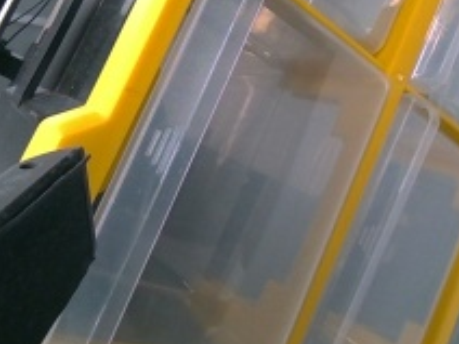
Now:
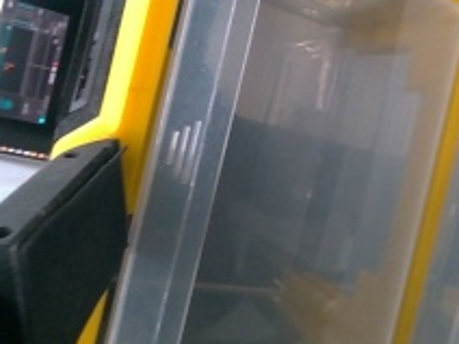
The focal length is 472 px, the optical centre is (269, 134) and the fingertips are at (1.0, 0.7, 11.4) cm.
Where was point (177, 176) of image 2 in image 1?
[153, 166]
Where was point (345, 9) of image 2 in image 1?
[291, 57]
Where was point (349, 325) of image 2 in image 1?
[249, 324]
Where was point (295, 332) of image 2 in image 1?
[199, 326]
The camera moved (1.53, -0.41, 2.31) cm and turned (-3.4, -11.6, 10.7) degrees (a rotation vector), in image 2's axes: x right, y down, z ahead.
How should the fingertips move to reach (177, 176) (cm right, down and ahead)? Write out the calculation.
In image 1: (153, 166)
Lens distortion: small
Corrected for the turn = (153, 166) rotated by (3.4, 11.6, -10.7) degrees = (256, 149)
Shift in x = 256 − 177 = 79 px
Pixels from centre = 256 − 269 = -13 px
Depth = (focal length × move right − pixels from centre × move ahead) ÷ shift = (472 × 1.53 − (-13) × 2.31) ÷ 79 = (722.16 − (-30.03)) ÷ 79 = 752.19 ÷ 79 = 9.5 cm
Right of the camera = (x − centre x) × depth ÷ focal length = (177 − 269) × 9.5 ÷ 472 = -1.9 cm
Down from the camera = (y − centre y) × depth ÷ focal length = (176 − 134) × 9.5 ÷ 472 = 0.8 cm
From the fingertips = (right, down, depth) − fingertips = (-1.9, 0.8, 9.5) − (1.0, 0.7, 11.4) = (-2.9, 0.1, -1.9) cm
Is that point where the fingertips would close? maybe
